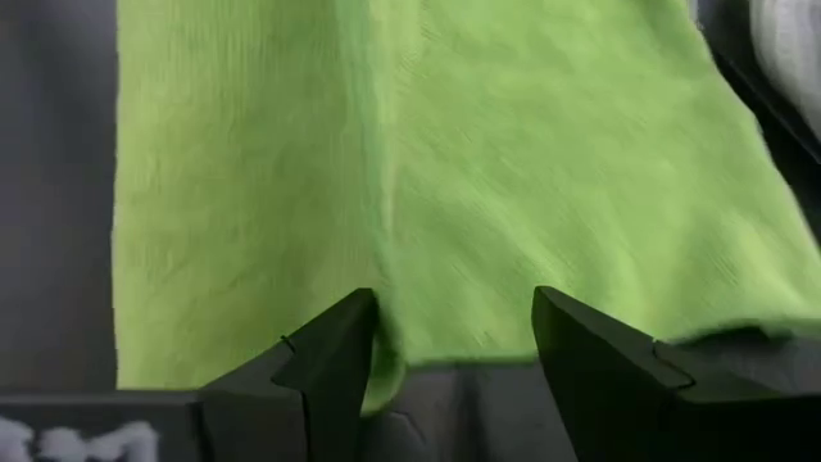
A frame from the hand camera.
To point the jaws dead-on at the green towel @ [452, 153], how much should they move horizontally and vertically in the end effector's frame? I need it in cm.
right: 0.6 centimetres / up: 2.7 centimetres

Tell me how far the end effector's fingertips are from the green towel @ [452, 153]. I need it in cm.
7.6 centimetres

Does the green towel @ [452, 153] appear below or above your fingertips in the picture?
above

